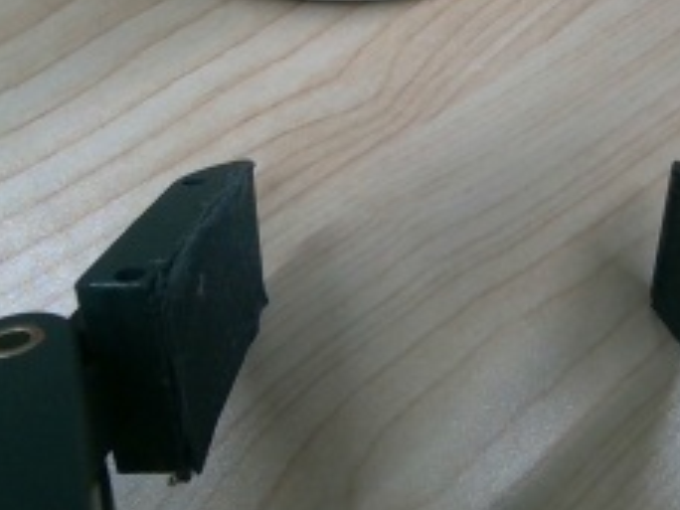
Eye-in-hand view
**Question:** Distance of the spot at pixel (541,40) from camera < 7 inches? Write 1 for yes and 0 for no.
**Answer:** 1

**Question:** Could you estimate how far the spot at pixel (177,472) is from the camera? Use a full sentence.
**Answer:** The spot at pixel (177,472) is at a depth of 3.0 inches.

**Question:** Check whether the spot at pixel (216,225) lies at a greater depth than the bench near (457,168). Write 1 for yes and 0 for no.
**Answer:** 0

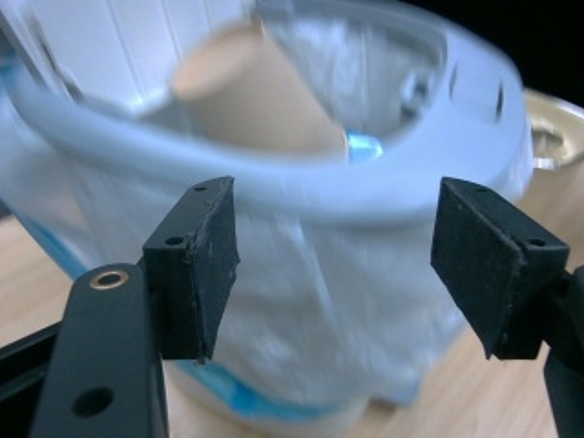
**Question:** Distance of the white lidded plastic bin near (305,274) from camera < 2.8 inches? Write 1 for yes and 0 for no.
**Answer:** 0

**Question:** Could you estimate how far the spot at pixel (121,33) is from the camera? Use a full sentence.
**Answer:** The spot at pixel (121,33) is at a depth of 6.7 inches.

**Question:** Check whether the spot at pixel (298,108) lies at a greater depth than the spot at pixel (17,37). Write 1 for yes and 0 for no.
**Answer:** 1

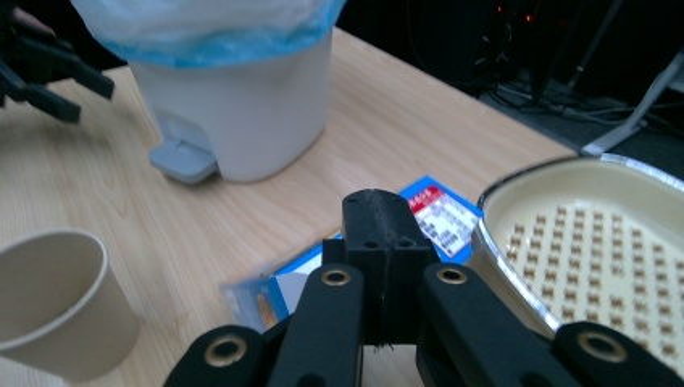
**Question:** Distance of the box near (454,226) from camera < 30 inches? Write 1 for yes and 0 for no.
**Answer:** 1

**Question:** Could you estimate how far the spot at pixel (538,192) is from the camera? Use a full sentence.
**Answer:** The spot at pixel (538,192) is at a depth of 8.6 inches.

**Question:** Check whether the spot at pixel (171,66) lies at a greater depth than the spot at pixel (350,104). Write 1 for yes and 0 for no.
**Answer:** 0

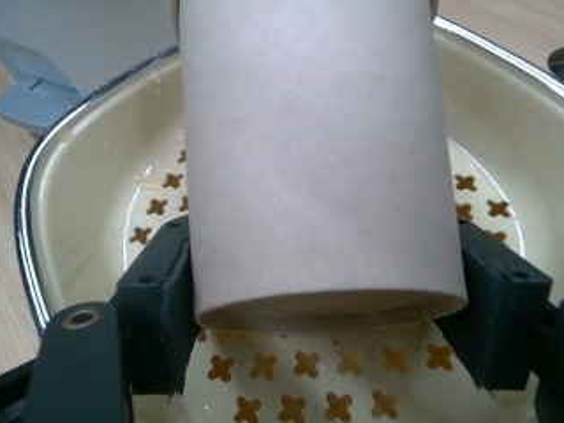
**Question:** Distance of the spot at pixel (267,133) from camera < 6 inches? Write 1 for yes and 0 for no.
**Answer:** 1

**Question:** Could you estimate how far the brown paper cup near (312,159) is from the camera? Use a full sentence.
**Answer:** The brown paper cup near (312,159) is at a depth of 2.6 inches.

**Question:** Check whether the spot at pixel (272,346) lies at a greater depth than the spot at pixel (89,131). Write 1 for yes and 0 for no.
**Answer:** 0

